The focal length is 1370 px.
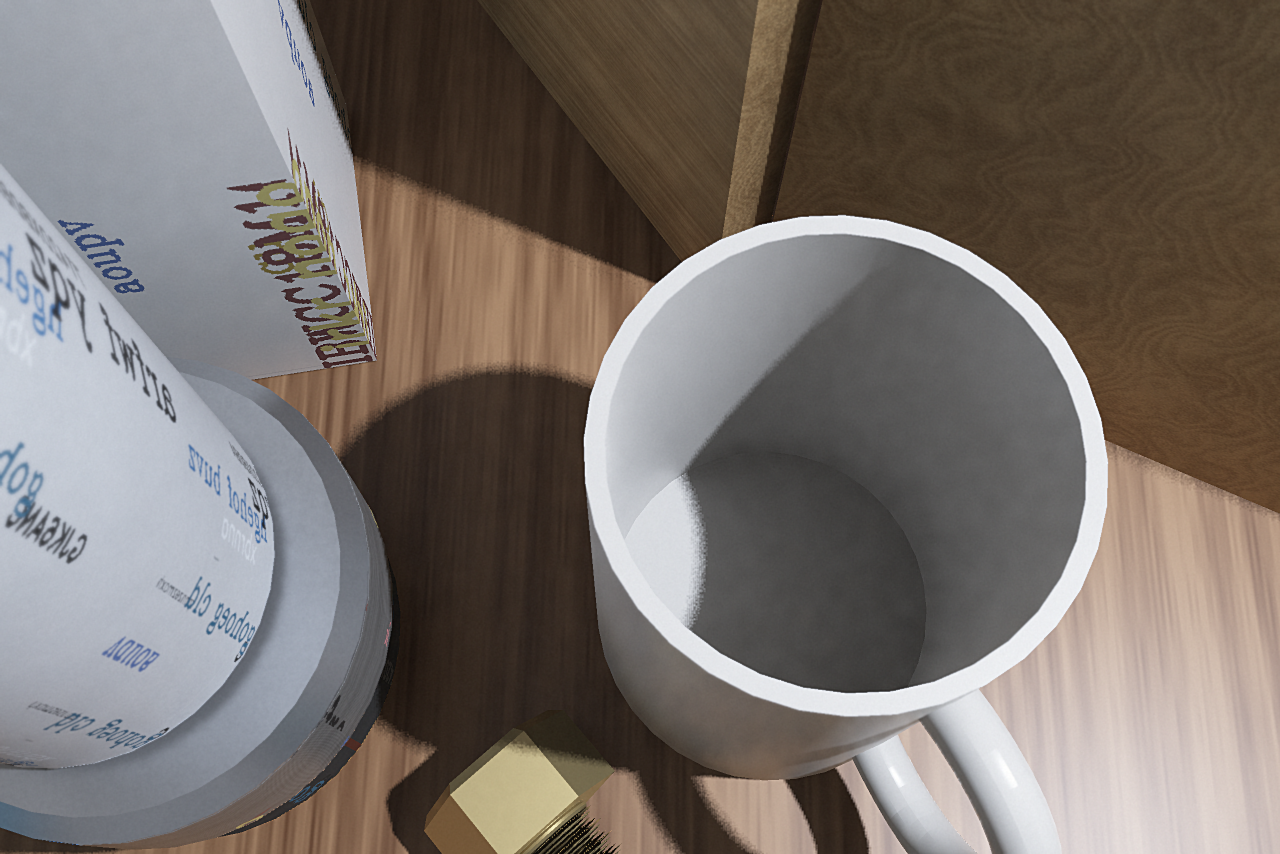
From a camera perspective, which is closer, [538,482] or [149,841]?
[149,841]

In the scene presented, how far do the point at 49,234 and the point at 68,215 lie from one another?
0.312 feet

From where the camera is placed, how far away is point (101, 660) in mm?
178

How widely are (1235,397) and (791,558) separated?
9.7 cm

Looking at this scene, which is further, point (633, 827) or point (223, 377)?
point (633, 827)

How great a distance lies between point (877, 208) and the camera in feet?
0.880

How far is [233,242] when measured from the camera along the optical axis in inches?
10.03

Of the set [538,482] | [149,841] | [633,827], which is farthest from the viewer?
[538,482]

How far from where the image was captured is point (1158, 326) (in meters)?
0.262

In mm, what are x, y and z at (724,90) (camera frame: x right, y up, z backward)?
(15, 60, -245)

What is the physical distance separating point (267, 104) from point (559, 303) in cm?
11.2

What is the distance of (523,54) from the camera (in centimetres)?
34.0

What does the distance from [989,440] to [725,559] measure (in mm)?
82

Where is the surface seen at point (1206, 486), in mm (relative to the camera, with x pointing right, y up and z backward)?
(129, -14, -312)

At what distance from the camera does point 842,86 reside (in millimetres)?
237

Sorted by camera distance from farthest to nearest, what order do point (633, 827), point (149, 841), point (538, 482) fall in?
point (538, 482) → point (633, 827) → point (149, 841)

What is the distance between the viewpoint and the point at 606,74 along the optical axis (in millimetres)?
295

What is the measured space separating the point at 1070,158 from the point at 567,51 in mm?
126

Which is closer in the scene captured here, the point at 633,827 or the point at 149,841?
the point at 149,841

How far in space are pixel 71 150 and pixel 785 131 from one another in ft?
0.419

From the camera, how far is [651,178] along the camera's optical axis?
0.309 m

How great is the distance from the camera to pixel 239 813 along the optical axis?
234 mm

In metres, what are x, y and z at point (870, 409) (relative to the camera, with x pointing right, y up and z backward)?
(0.045, 0.003, -0.269)
